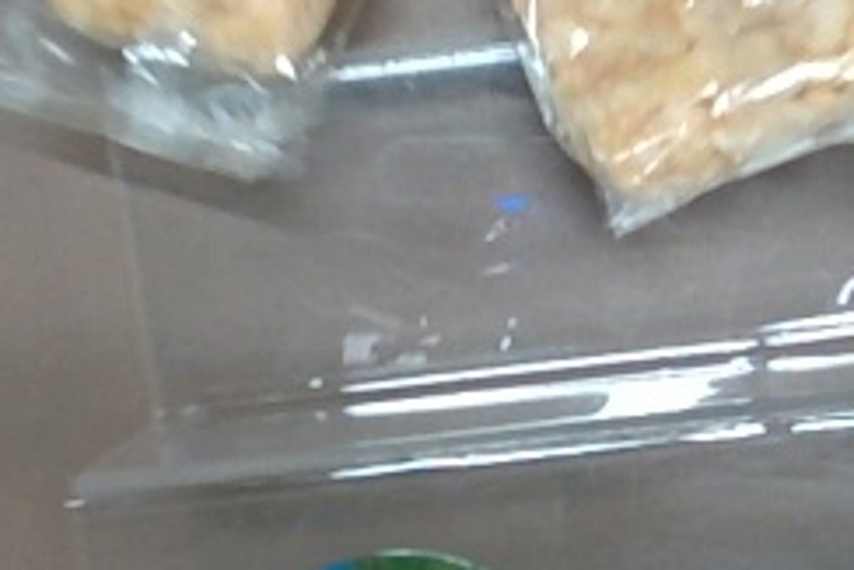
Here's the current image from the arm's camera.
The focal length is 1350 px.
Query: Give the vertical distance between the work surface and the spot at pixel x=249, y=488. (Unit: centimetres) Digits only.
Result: 0.0
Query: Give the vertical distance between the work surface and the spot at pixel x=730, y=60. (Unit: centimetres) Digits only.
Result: 4.8
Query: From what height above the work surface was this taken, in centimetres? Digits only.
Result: 33.4
